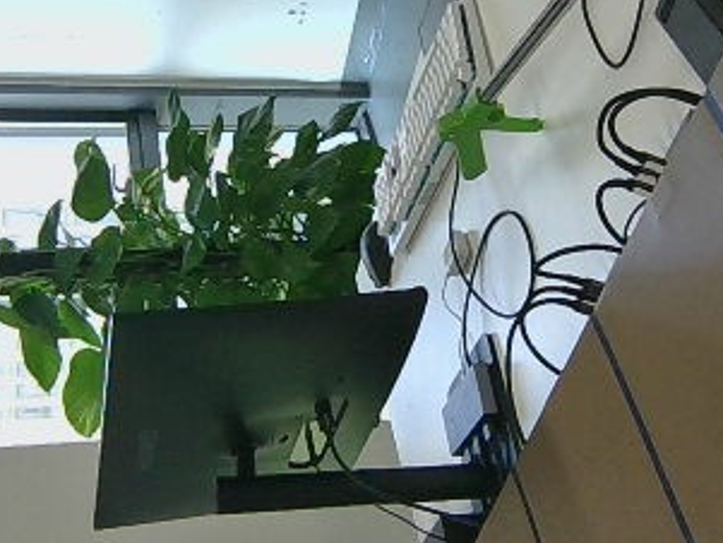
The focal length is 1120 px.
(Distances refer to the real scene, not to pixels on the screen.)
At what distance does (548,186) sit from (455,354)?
345mm

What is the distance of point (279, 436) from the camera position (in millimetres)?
1289

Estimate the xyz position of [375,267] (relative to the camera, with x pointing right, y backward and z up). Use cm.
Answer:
(2.3, -175.5, 0.6)

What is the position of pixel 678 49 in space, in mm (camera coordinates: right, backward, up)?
(250, -863, 175)

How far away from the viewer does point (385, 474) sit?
129.7cm

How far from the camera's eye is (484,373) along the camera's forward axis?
1308 millimetres

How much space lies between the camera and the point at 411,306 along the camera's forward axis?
1144 millimetres

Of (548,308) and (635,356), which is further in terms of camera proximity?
(548,308)

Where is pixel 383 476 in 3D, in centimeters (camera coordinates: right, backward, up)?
(2.5, -129.4, -23.3)

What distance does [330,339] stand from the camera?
3.788 feet

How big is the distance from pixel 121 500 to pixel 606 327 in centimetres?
68.9

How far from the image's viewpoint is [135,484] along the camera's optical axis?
4.319 feet

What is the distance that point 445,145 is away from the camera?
1.430 metres

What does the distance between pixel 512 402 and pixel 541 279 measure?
185 millimetres

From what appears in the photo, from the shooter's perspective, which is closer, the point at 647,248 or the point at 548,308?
the point at 647,248

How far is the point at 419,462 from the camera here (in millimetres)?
1578

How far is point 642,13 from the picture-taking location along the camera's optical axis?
95.6 cm

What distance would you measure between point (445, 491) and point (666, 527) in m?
0.478

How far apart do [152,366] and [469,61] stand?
20.07 inches

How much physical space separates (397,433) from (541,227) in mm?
592
